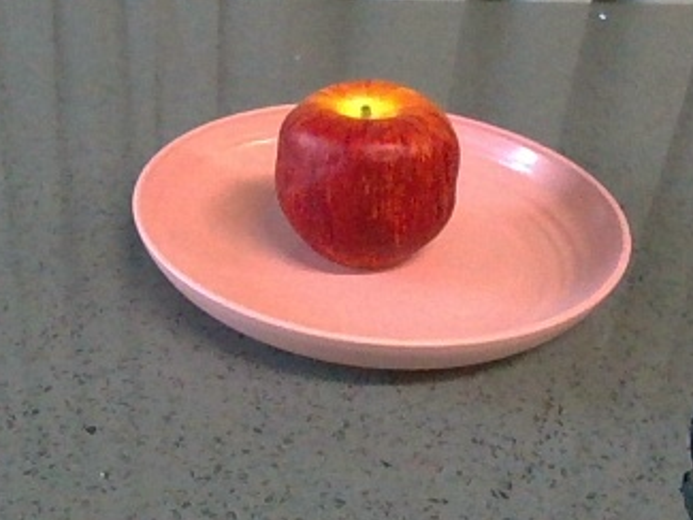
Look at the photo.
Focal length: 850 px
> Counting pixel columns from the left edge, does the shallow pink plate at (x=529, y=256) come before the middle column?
no
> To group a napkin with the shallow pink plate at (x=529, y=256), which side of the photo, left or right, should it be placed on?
right
